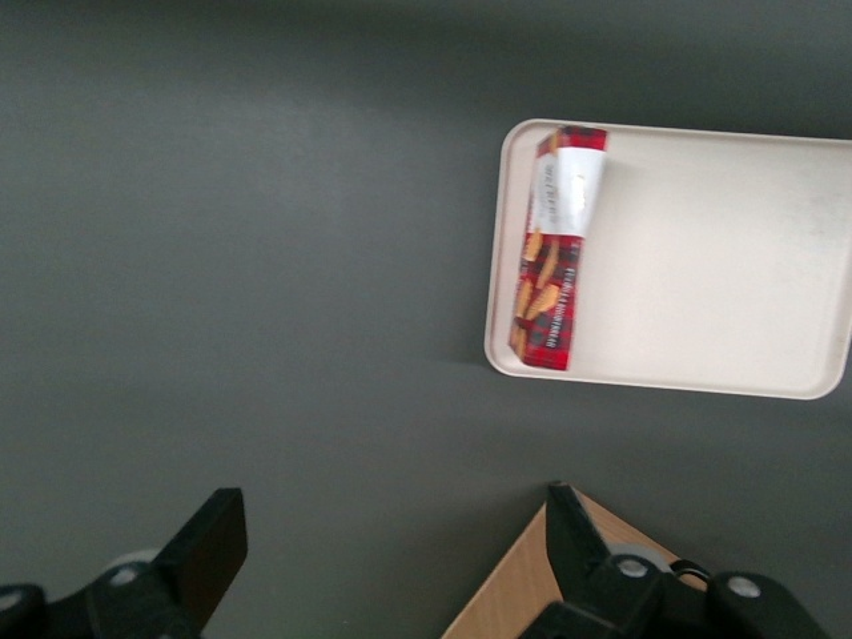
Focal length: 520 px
(1) How much space is there between your fingertips and the red cookie box at pixel [555, 254]? Use inches. Write numbers in words.
Solution: Thirteen inches
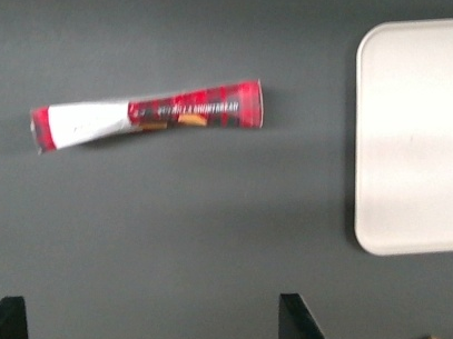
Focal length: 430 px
(2) How much space is there between your fingertips and the red cookie box at pixel [149, 113]? Use inches. Write numbers in words.
Solution: Nine inches
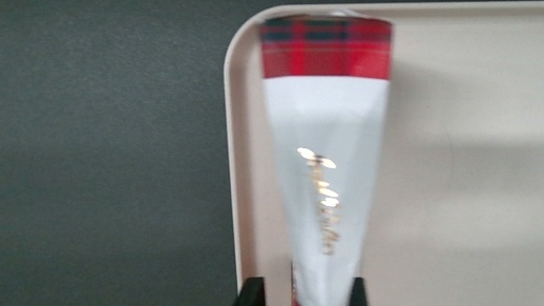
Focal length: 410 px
(3) How much space is there between your fingertips and the red cookie box at pixel [327, 170]? Use inches. Write numbers in words.
Solution: Two inches
